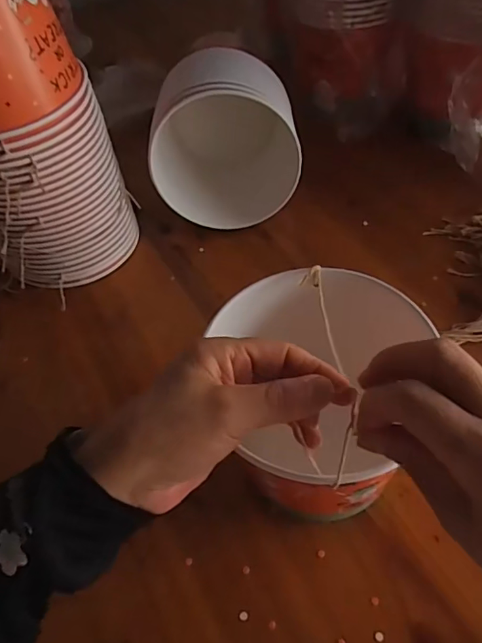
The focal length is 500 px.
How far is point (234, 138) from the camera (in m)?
0.520
